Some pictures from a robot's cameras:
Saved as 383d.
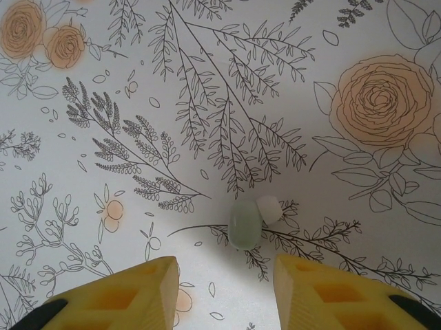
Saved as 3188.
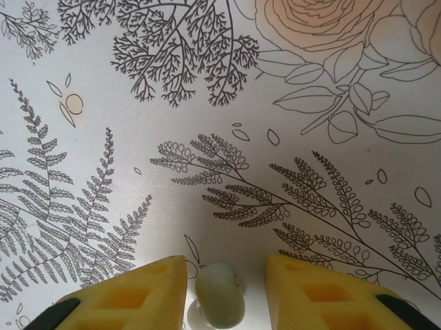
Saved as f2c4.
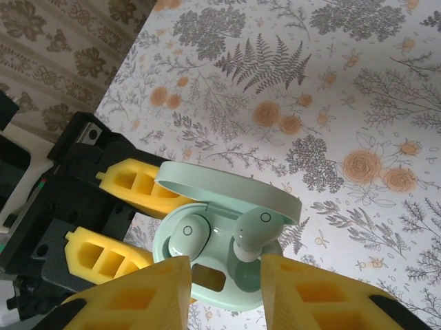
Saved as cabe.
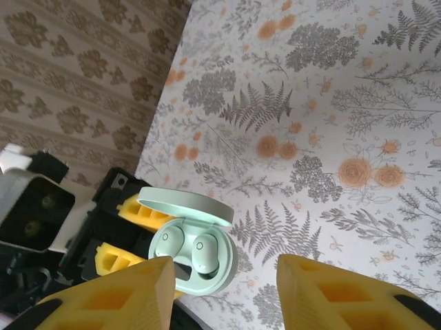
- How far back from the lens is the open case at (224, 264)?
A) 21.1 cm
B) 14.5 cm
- B)
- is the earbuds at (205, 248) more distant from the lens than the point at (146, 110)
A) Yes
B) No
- B)
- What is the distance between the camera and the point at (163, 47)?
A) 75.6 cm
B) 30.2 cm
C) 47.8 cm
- A)
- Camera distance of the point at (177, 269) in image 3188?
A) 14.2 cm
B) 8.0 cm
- B)
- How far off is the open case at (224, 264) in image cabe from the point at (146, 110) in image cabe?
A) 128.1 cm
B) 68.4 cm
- B)
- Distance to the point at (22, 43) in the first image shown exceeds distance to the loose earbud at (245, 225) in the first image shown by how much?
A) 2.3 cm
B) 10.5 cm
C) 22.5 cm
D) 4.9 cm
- D)
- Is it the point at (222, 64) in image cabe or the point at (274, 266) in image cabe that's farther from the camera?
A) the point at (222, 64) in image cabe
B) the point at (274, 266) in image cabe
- A)
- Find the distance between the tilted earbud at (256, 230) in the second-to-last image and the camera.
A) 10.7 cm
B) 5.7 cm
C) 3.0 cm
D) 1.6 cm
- A)
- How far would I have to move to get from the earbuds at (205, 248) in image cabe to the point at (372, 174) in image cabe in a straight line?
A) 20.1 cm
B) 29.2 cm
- B)
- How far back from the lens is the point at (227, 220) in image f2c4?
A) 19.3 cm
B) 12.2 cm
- B)
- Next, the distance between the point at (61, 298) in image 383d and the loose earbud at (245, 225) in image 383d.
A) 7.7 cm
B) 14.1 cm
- A)
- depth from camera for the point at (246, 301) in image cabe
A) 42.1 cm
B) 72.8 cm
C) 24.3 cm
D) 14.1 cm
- A)
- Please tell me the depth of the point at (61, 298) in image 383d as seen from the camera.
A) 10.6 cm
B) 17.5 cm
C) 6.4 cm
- C)
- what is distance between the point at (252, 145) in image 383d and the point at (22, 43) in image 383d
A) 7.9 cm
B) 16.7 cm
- B)
